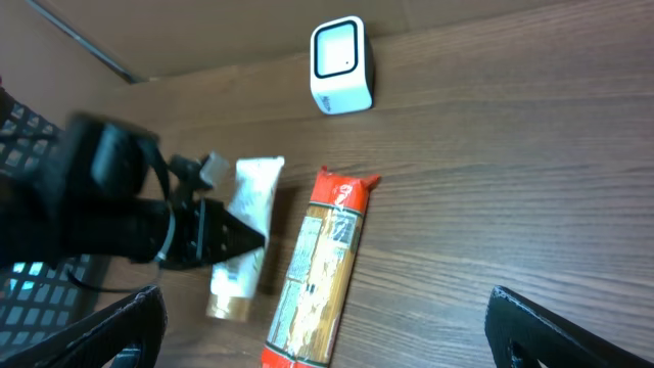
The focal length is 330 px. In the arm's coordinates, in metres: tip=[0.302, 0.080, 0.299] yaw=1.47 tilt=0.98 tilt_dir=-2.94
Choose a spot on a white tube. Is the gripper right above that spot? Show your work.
White tube: at (235, 276)
Going straight down, the gripper lands at: (441, 342)
Offset right in the picture ≈ -0.223 m
Offset up in the picture ≈ 0.073 m
Picture right, in the arm's axes = (cos(yaw), sin(yaw)) = (cos(1.47), sin(1.47)) = (0.101, 0.995)
Picture up, in the arm's axes = (-sin(yaw), cos(yaw)) = (-0.995, 0.101)
Move = offset right × picture right + offset up × picture up = -0.223 × (0.101, 0.995) + 0.073 × (-0.995, 0.101) = (-0.095, -0.215) m
Goal = tip + move = (0.302, 0.080) + (-0.095, -0.215) = (0.207, -0.135) m
Length of the move = √((-0.095)² + (-0.215)²) = 0.235 m
Lined up (within 0.02 m)? 0.235 ≥ 0.02, so no
